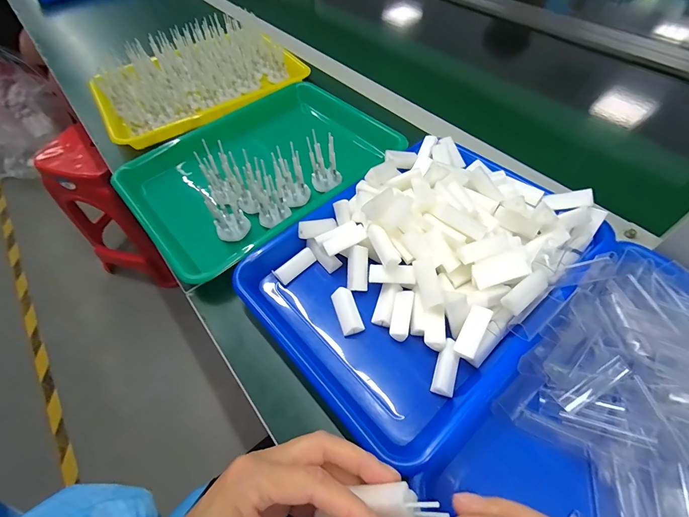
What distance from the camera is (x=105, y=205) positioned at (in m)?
0.988

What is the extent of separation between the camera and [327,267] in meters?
0.360

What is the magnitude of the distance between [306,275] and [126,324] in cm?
100.6

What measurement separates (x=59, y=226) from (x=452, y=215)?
155.7cm

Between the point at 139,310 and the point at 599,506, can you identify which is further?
the point at 139,310

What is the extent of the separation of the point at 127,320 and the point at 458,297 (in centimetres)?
115.7

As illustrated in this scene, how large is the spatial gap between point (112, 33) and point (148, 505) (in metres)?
1.098

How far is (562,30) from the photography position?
1.321 metres

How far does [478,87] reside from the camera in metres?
1.604

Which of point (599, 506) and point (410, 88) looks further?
point (410, 88)

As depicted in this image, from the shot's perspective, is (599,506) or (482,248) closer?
(599,506)

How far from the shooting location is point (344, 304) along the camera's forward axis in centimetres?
33.1

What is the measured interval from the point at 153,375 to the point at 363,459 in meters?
0.927

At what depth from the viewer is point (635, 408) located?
0.253m

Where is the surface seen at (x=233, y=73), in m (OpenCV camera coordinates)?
(-0.190, -0.317, 0.576)

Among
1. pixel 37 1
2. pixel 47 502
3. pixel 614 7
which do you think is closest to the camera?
pixel 47 502

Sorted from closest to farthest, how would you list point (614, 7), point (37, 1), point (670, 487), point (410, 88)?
point (670, 487) < point (37, 1) < point (614, 7) < point (410, 88)

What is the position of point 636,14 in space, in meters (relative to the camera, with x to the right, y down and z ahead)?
(0.840, -0.700, 0.968)

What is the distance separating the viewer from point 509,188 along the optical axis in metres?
0.374

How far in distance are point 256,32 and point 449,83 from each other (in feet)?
4.318

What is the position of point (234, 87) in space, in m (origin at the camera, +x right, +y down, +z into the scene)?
(-0.185, -0.287, 0.564)

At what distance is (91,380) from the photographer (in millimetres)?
1014

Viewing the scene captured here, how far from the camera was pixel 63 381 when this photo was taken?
1.005m
